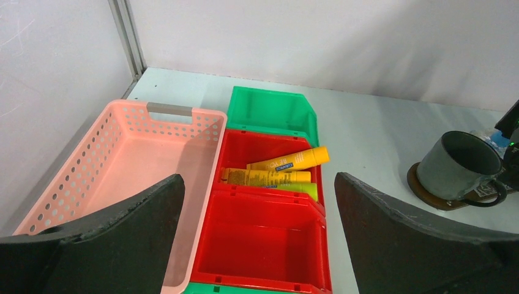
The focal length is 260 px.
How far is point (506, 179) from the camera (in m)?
0.421
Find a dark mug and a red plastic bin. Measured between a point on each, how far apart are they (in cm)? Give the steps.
Dark mug: pixel (462, 169), depth ≈ 39.3 cm
Red plastic bin: pixel (262, 252), depth ≈ 38.8 cm
Gap across the image ≈ 32.5 cm
Depth gap = 39.3 - 38.8 = 0.5 cm
Straight-line distance = √(gap across the image² + depth gap²) = √(32.5² + 0.5²) = 32.5 cm
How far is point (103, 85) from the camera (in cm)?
57.7
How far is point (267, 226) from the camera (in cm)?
41.4
